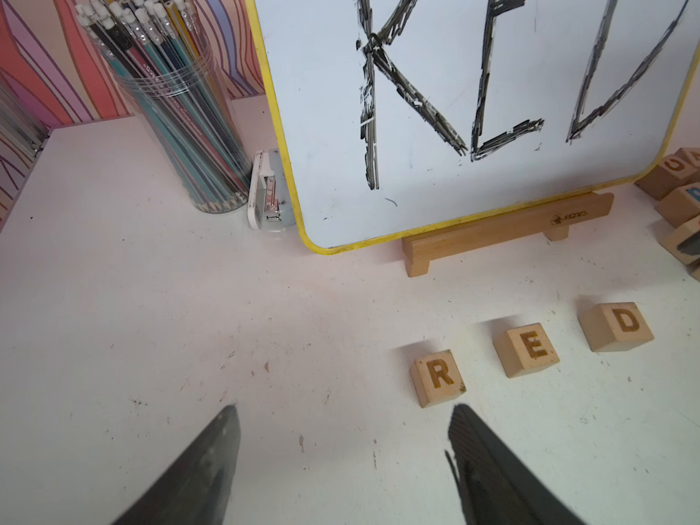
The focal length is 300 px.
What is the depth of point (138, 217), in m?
0.35
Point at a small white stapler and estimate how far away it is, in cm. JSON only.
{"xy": [264, 190], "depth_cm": 33.9}
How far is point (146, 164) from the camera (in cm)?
39.7
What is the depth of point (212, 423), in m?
0.08
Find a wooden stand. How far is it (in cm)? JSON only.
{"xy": [512, 228], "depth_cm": 26.0}
